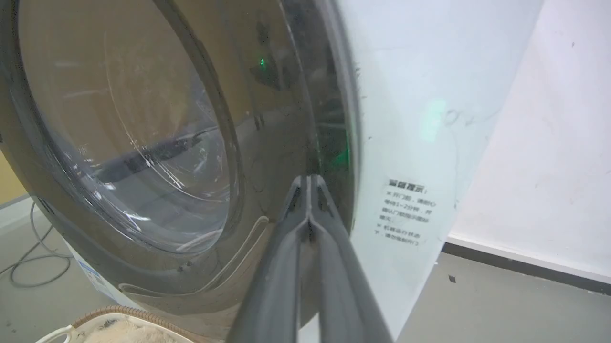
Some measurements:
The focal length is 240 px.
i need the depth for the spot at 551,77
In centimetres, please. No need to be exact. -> 43
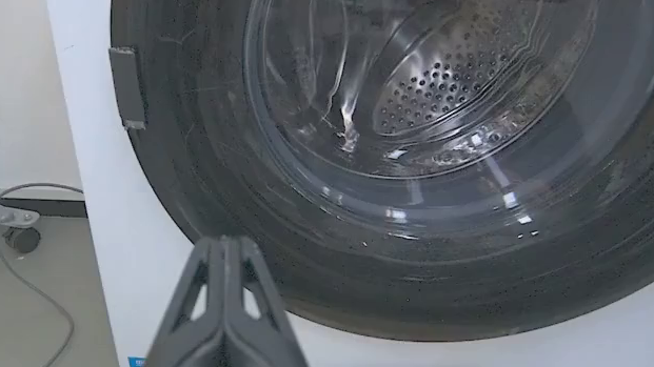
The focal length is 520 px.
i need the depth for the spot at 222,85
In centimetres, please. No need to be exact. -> 41
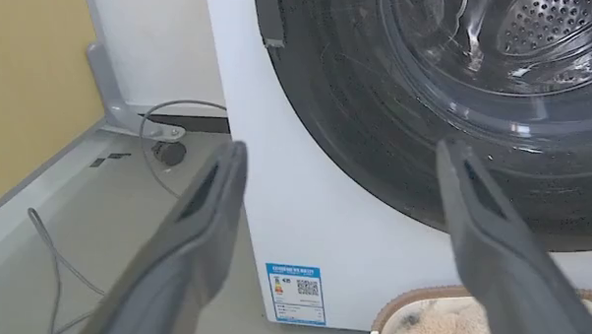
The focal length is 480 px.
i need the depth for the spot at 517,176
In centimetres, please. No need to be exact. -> 43
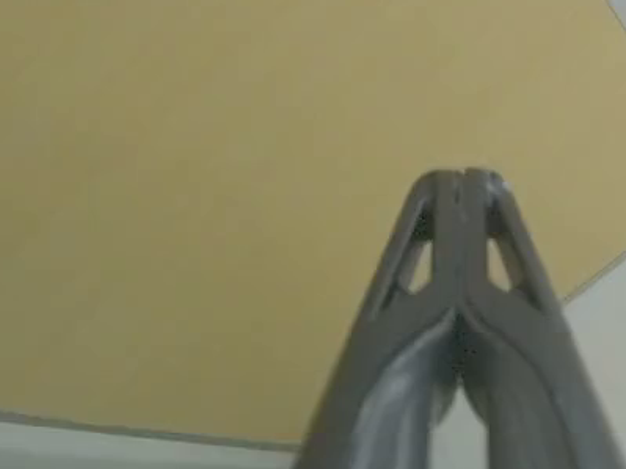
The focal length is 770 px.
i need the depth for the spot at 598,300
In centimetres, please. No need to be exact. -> 110
